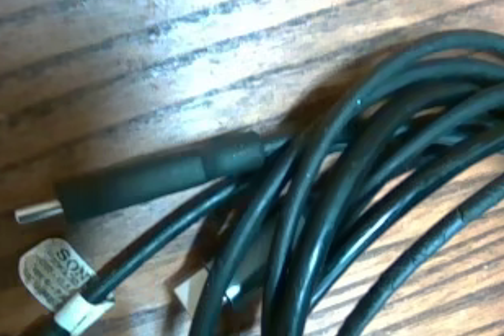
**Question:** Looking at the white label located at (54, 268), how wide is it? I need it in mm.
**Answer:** 10 millimeters

